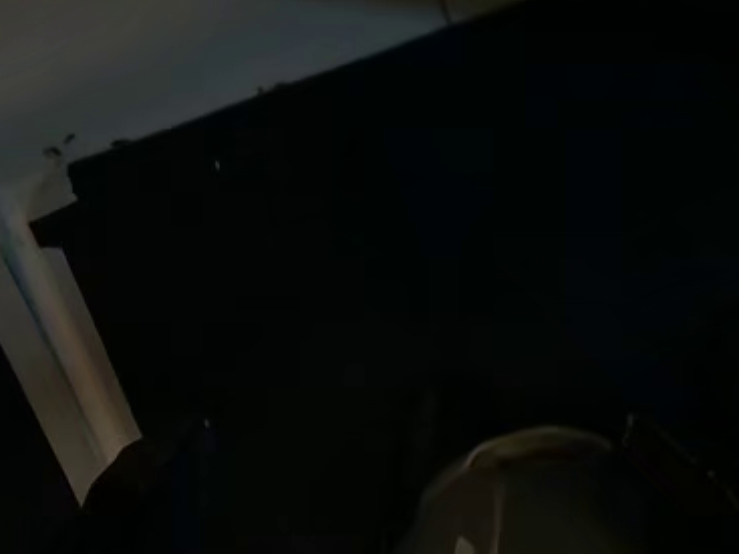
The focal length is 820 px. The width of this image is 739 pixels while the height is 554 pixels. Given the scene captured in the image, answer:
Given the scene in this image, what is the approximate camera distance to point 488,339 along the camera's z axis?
617 mm

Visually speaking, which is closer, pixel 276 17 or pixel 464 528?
pixel 464 528

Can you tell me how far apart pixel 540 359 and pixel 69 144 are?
1.228ft

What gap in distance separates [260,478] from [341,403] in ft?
0.267

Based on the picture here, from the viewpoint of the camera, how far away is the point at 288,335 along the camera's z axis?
605 mm

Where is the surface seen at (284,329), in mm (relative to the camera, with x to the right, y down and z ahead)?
(-62, 39, 605)

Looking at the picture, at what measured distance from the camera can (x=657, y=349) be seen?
2.037 ft

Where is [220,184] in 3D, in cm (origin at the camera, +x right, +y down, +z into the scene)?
(-10.7, -6.5, 59.9)

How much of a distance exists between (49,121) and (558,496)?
539 mm

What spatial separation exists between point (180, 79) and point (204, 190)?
7.9 centimetres

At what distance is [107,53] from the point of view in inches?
23.13

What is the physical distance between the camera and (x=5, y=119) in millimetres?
578

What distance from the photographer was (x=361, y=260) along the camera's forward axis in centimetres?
61.1

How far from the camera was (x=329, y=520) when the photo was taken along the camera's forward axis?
60.3 centimetres

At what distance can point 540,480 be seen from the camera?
139 millimetres

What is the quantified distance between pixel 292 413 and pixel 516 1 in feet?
1.128

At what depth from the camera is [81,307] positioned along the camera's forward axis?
58.5 centimetres

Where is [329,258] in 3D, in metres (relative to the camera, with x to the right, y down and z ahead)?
(-0.029, -0.012, 0.609)

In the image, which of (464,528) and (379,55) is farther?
(379,55)

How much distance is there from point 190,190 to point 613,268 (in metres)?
0.317
